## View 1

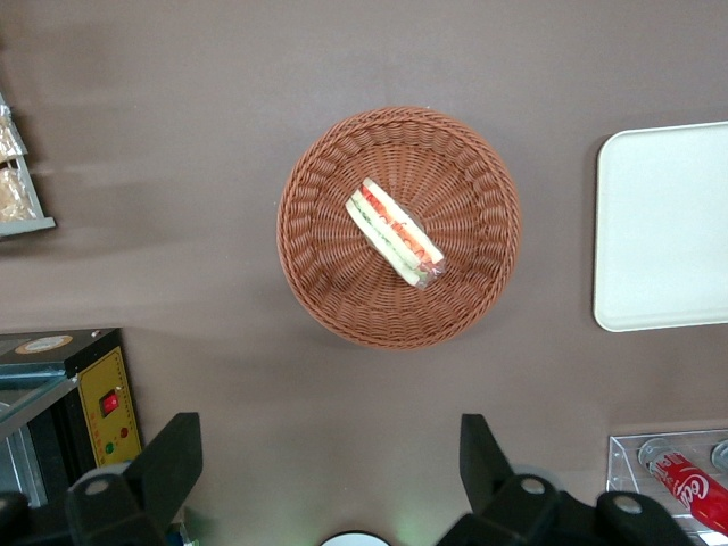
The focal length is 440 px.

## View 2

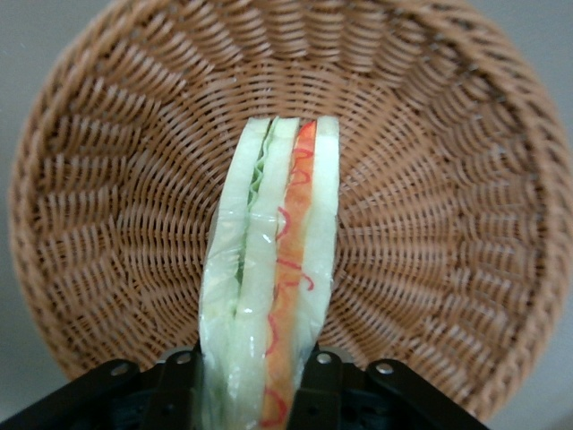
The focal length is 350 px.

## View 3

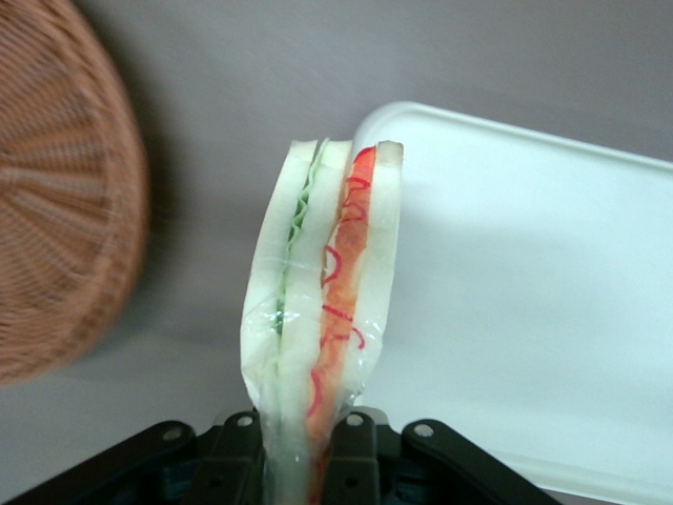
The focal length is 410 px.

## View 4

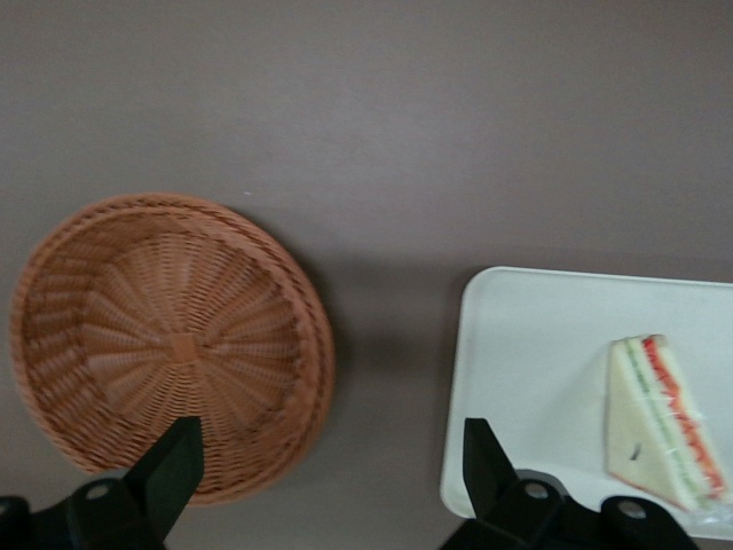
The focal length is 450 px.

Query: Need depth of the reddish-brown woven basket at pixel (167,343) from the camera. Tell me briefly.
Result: Maybe 43.4cm.
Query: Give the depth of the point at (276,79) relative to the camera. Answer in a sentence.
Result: The point at (276,79) sits about 39.7cm away.
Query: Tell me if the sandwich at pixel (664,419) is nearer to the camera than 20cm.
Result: Nope
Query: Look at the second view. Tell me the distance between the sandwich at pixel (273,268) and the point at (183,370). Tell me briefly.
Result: Just about 4.7cm.
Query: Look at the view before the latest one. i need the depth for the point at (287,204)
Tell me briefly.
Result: 15.4cm.
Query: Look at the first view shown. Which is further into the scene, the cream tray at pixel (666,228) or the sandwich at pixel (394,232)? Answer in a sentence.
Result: The more distant is the cream tray.
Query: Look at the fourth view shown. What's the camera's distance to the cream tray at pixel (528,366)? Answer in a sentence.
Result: I'd say 43.5cm.
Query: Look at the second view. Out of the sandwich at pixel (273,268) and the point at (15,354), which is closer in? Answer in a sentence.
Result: It's the sandwich at pixel (273,268).
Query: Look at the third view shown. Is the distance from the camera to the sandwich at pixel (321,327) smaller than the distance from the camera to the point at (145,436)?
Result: Nope
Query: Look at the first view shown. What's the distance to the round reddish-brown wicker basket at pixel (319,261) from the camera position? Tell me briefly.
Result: Depth: 58.2cm.
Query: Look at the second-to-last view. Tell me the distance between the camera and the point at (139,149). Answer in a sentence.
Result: The point at (139,149) sits about 22.4cm away.
